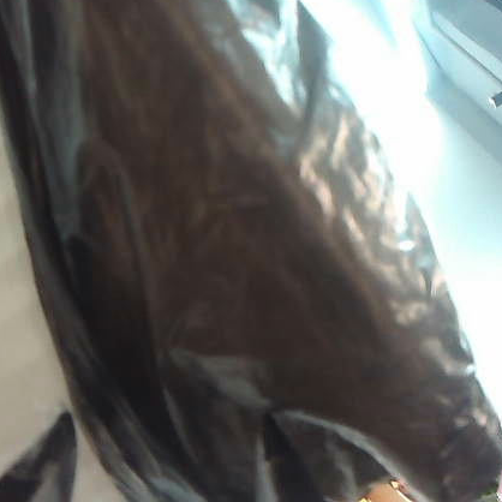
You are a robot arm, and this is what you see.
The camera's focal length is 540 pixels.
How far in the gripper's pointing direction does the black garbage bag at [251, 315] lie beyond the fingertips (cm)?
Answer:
Approximately 0.7 centimetres.
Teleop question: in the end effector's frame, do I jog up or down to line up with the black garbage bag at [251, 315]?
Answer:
Up.
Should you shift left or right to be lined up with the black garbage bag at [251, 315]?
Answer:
Right.
